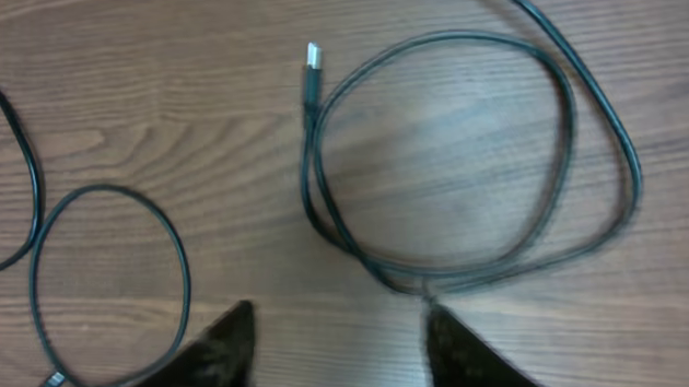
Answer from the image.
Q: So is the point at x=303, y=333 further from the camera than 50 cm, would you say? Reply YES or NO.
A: NO.
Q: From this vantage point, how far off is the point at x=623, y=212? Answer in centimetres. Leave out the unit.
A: 20.5
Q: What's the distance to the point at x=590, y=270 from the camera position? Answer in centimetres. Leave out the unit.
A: 21.0
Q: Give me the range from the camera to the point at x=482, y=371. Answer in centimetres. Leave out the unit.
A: 6.0
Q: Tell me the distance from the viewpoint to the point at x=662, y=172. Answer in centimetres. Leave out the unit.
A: 20.0
